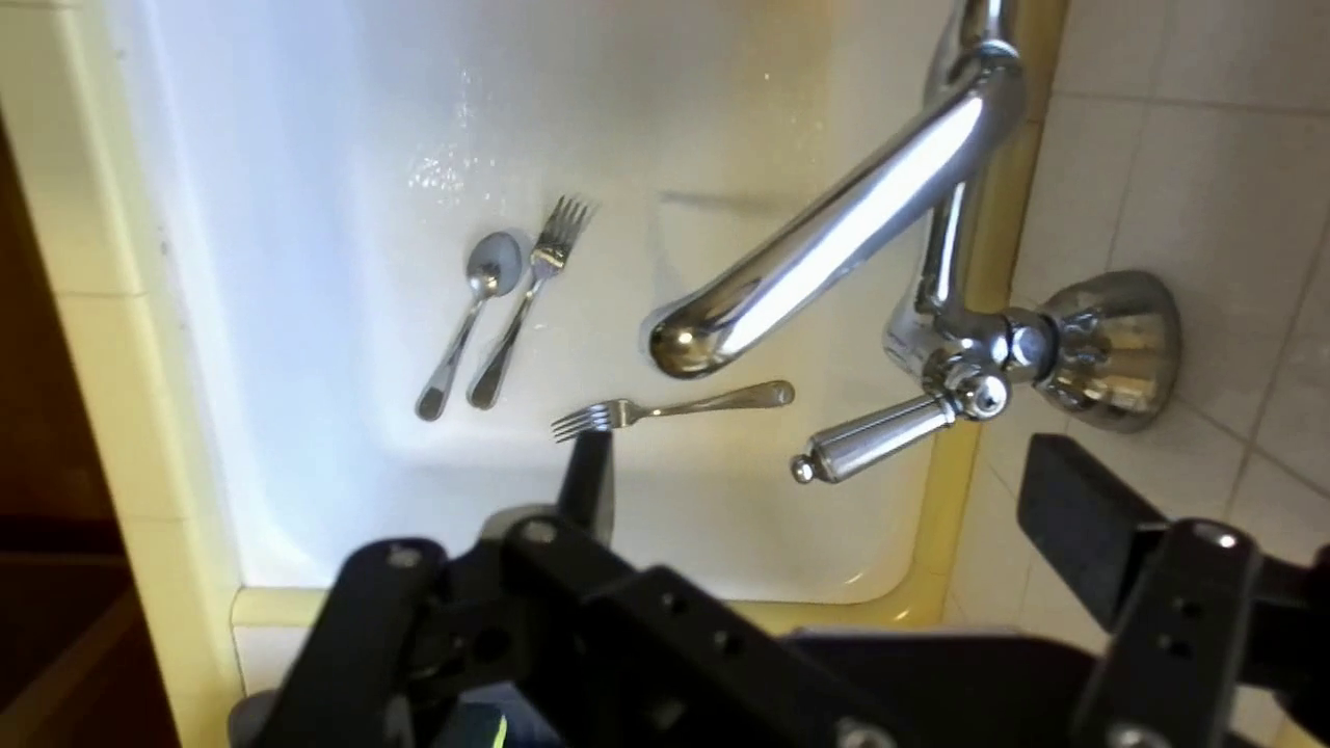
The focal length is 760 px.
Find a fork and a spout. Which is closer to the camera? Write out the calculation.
Fork: at (565, 221), depth ~ 61.5 cm
Spout: at (703, 328), depth ~ 25.5 cm
Compare the depths: 25.5 < 61.5
Closer to the camera: spout
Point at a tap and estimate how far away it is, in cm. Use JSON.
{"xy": [967, 351], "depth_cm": 28.5}
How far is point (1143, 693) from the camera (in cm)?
7.5
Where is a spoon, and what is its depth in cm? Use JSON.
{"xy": [496, 256], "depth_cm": 61.4}
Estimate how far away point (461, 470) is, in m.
0.681
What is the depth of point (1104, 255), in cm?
35.8
